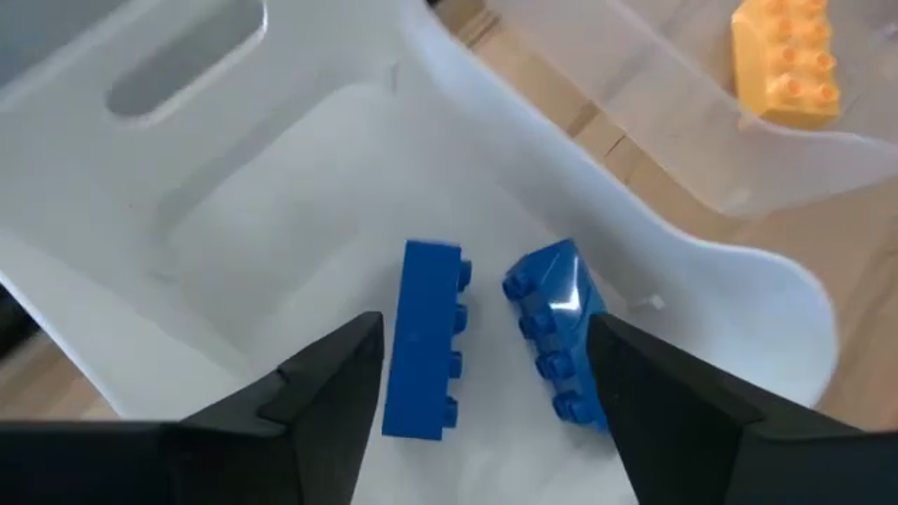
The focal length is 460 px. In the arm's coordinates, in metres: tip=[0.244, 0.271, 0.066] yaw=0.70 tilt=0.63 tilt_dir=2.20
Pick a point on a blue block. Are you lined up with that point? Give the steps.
Blue block: at (431, 314)
Going straight down, the gripper lands at: (470, 357)
Offset right in the image ~ -0.015 m
Offset up in the image ~ 0.011 m
Image right, in the arm's axes = (cos(yaw), sin(yaw)) = (cos(0.70), sin(0.70)) = (0.765, 0.644)
Image up, in the arm's axes = (-sin(yaw), cos(yaw)) = (-0.644, 0.765)
Move = offset right * image right + offset up * image up = -0.015 * (0.765, 0.644) + 0.011 * (-0.644, 0.765) = (-0.019, -0.001) m
New position = tip + move = (0.244, 0.271) + (-0.019, -0.001) = (0.225, 0.270) m
Distance to move = sqrt((-0.019)**2 + (-0.001)**2) = 0.019 m
Lined up (within 0.02 m)? 0.019 < 0.02, so yes
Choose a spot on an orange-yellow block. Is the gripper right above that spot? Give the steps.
Orange-yellow block: at (787, 90)
Going straight down, the gripper lands at: (470, 357)
Offset right in the image ~ 0.137 m
Offset up in the image ~ 0.110 m
Image right, in the arm's axes = (cos(yaw), sin(yaw)) = (cos(0.70), sin(0.70)) = (0.765, 0.644)
Image up, in the arm's axes = (-sin(yaw), cos(yaw)) = (-0.644, 0.765)
Move = offset right * image right + offset up * image up = 0.137 * (0.765, 0.644) + 0.110 * (-0.644, 0.765) = (0.034, 0.172) m
New position = tip + move = (0.244, 0.271) + (0.034, 0.172) = (0.278, 0.443) m
Distance to move = sqrt(0.034**2 + 0.172**2) = 0.175 m
Lined up (within 0.02 m)? 0.175 >= 0.02, so no
